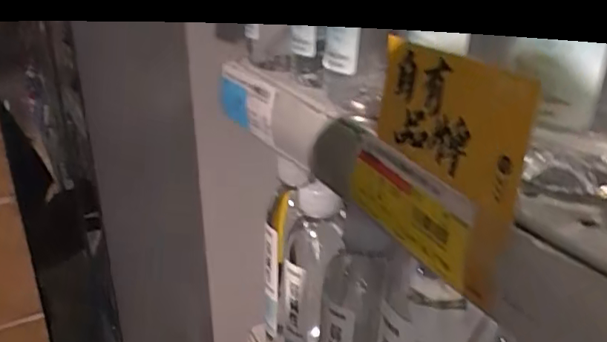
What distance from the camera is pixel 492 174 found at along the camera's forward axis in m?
0.198

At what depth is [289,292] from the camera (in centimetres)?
41.1

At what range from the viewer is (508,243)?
19.1 cm

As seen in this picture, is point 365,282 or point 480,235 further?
point 365,282

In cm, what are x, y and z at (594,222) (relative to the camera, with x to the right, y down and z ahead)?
(10.1, 1.8, 19.0)

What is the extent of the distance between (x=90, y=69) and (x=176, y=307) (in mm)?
291

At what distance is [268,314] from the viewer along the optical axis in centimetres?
47.6

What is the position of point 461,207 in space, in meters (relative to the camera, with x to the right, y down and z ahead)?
(0.061, 0.014, 0.211)

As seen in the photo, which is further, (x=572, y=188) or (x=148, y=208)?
(x=148, y=208)

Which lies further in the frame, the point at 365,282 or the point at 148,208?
the point at 148,208

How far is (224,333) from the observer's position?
567 mm

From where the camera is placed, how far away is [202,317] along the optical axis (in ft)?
1.857

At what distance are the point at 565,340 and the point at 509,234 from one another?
4.3cm

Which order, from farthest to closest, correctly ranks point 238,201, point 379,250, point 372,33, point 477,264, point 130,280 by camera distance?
1. point 130,280
2. point 238,201
3. point 379,250
4. point 372,33
5. point 477,264

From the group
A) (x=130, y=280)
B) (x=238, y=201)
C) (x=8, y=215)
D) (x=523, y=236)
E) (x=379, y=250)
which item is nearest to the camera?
(x=523, y=236)

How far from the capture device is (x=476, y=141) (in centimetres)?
20.5

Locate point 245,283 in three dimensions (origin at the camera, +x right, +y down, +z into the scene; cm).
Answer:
(-5.4, 10.6, 51.7)

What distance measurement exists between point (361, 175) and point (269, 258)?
0.201 m

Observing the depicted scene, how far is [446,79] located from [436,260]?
0.076 m

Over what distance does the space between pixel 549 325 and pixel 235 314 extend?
394 mm

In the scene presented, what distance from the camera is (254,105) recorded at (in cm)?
36.6

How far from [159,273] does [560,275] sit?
0.459 metres

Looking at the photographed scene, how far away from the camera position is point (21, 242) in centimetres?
38.9
